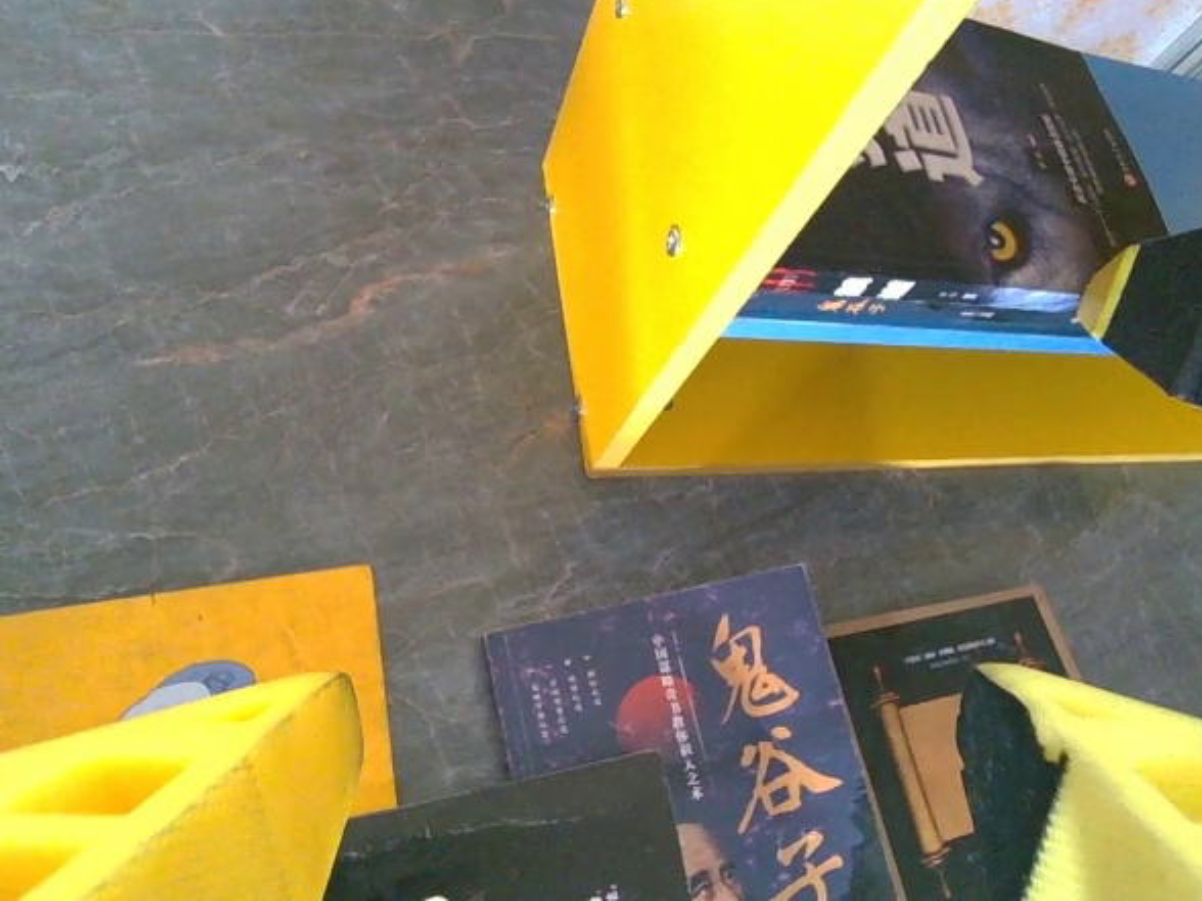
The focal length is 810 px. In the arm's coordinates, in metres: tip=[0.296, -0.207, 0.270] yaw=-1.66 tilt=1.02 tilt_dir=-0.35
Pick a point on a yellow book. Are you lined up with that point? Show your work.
Yellow book: pixel (187, 644)
Where the gripper would land if lowered straight down: (416, 813)
Gap right in the picture ≈ -0.087 m
Gap up in the picture ≈ 0.054 m
Picture right, in the arm's axes = (cos(yaw), sin(yaw)) = (cos(-1.66), sin(-1.66)) = (-0.089, -0.996)
Picture up, in the arm's axes = (-sin(yaw), cos(yaw)) = (0.996, -0.089)
Move = gap right · picture right + gap up · picture up = -0.087 · (-0.089, -0.996) + 0.054 · (0.996, -0.089) = (0.062, 0.082) m
Goal = tip + move = (0.296, -0.207) + (0.062, 0.082) = (0.358, -0.125) m
Distance to move = √(0.062² + 0.082²) = 0.103 m
Lined up (within 0.02 m)? 0.103 ≥ 0.02, so no
